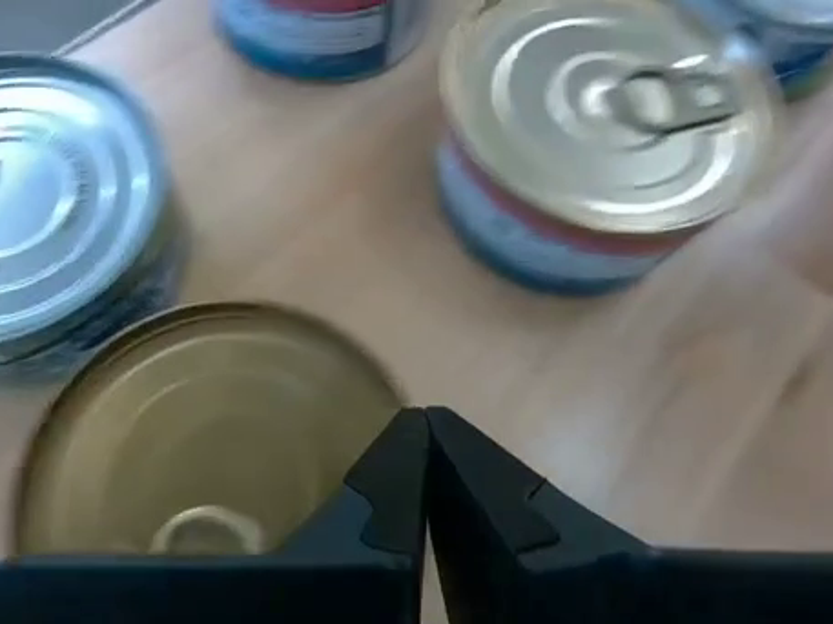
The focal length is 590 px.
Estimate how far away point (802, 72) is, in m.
0.212
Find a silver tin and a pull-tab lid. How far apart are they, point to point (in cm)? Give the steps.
Silver tin: pixel (30, 139), depth ~ 15.2 cm
Pull-tab lid: pixel (613, 108), depth ~ 15.0 cm
Gap across the image ~ 15.1 cm
Depth gap = 15.2 - 15.0 = 0.2 cm
Distance = sqrt(gap across the image**2 + depth gap**2) = sqrt(15.1**2 + 0.2**2) = 15.1 cm
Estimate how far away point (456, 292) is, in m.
0.223
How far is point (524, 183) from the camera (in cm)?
14.1
